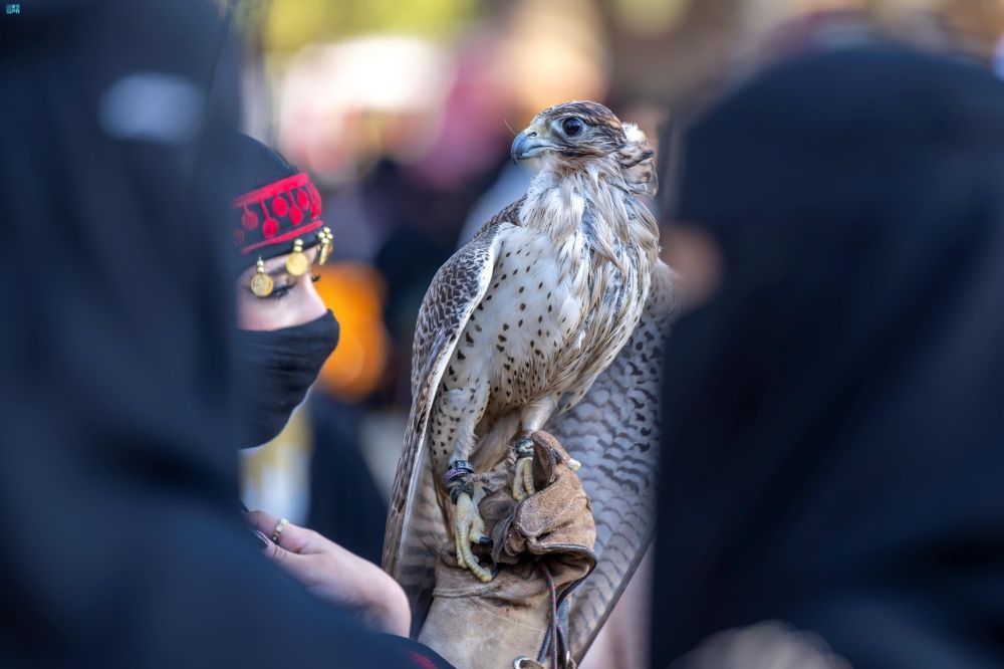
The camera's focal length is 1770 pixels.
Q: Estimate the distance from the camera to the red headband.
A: 1.44 meters.
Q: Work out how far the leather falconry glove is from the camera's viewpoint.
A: 1.57 meters.
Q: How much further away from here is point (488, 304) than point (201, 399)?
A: 0.64 meters.
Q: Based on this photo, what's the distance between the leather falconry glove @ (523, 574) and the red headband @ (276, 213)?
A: 0.39 meters.
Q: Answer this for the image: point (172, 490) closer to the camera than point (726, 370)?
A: Yes.
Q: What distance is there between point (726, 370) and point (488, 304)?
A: 0.46 meters.
